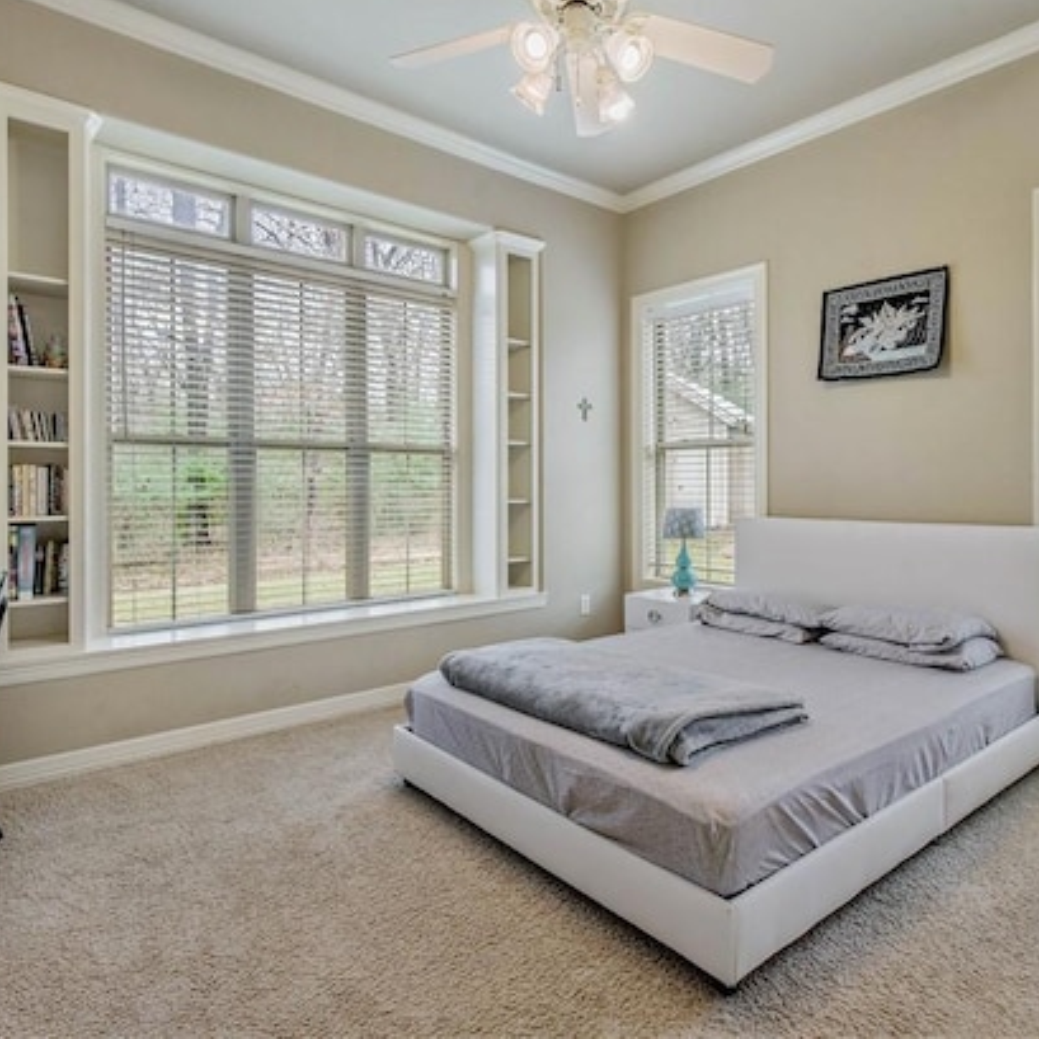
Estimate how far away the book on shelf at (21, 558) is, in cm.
298.0
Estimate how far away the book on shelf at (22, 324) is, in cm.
294.5
